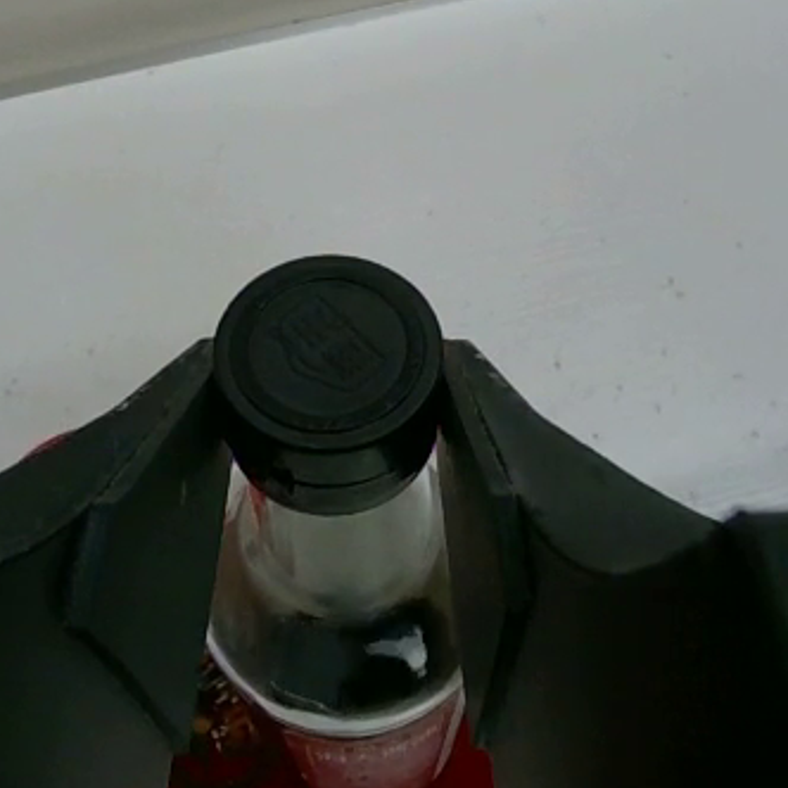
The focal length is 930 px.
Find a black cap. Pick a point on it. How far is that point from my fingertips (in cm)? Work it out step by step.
Where the fingertips would meet: at (332, 361), depth ≈ 14.9 cm
Black cap: at (328, 345), depth ≈ 12.6 cm
Ahead = object depth - fingertip depth = 12.6 - 14.9 = -2.3 cm
Right of the fingertips ≈ 0.0 cm
Down from the fingertips ≈ -0.5 cm
Total distance = √(ahead² + right² + down²) = √((-2.3)² + 0.0² + (-0.5)²) = 2.4 cm
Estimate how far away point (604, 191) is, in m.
0.51
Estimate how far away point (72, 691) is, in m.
0.07
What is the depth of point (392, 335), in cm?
12.6
